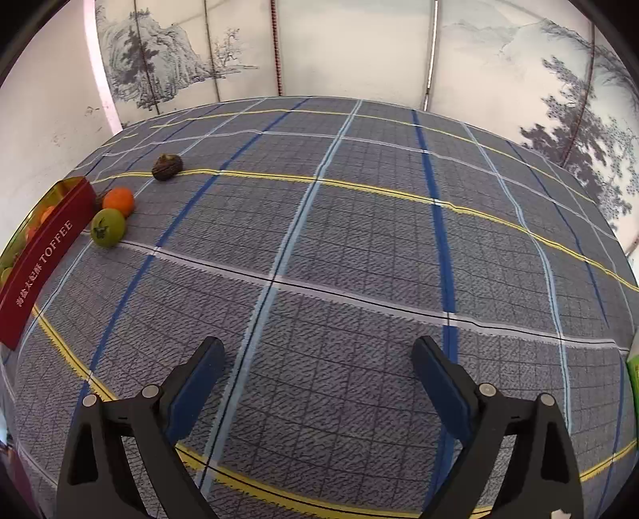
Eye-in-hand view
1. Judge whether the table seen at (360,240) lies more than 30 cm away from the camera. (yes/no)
No.
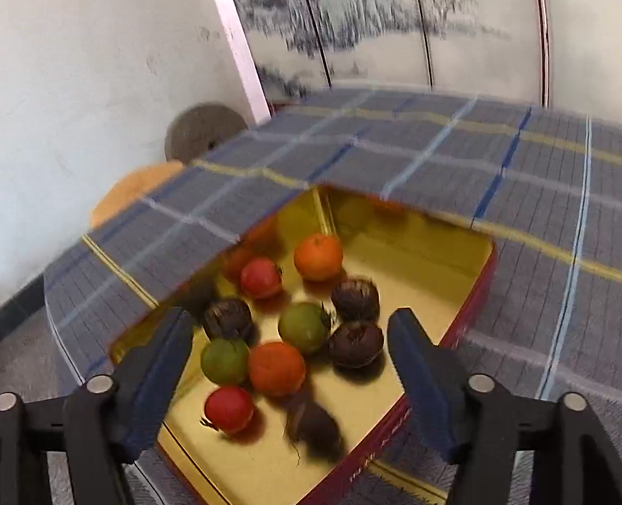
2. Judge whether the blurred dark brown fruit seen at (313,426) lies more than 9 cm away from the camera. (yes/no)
Yes.
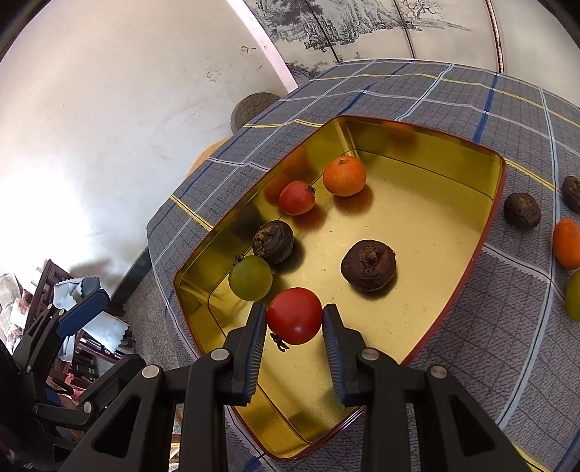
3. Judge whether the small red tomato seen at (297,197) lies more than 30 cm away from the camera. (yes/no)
No.
